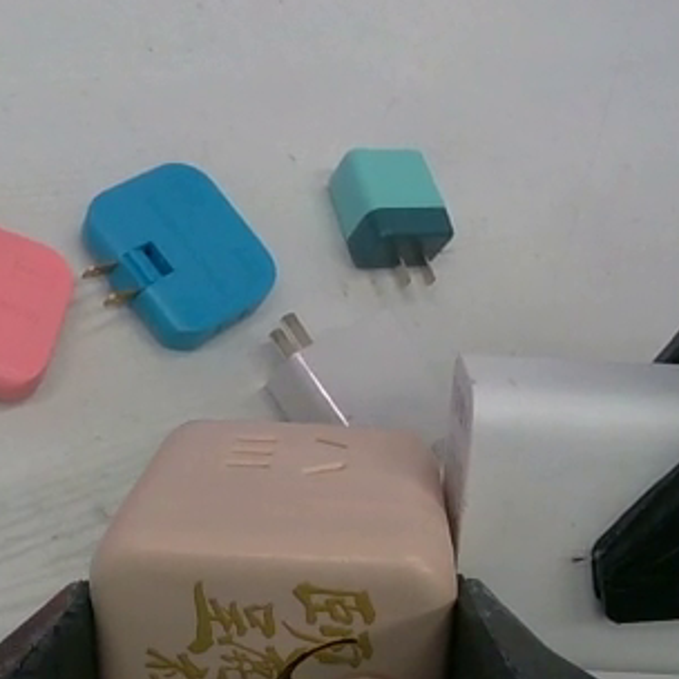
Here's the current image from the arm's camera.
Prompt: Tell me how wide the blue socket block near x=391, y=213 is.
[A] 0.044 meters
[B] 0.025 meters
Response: [A]

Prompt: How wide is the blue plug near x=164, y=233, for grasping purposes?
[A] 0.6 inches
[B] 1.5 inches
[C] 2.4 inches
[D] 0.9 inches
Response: [C]

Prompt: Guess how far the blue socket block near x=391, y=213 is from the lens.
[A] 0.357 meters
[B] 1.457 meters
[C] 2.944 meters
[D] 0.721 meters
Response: [A]

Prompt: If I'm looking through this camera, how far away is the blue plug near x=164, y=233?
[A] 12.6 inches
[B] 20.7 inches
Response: [A]

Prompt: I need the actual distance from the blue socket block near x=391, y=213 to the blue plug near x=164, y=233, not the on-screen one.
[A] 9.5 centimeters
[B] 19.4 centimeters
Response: [A]

